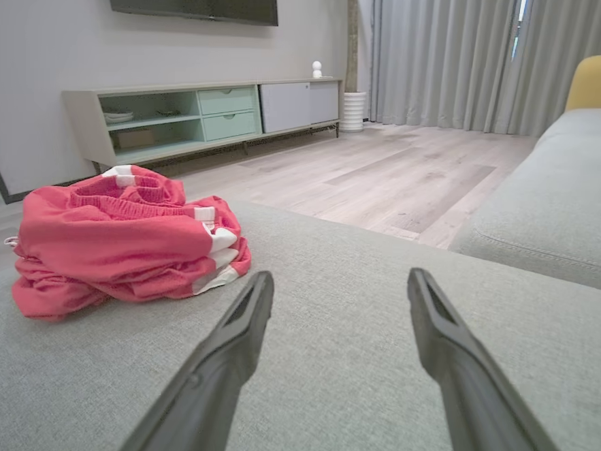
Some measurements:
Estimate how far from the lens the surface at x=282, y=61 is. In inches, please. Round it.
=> around 114in
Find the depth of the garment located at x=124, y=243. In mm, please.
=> around 296mm
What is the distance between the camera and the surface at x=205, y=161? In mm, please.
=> around 2443mm
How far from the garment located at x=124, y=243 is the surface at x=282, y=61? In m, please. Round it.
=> around 2.93m
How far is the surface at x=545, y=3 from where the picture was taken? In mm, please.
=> around 2644mm
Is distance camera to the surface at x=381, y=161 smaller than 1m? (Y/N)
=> N
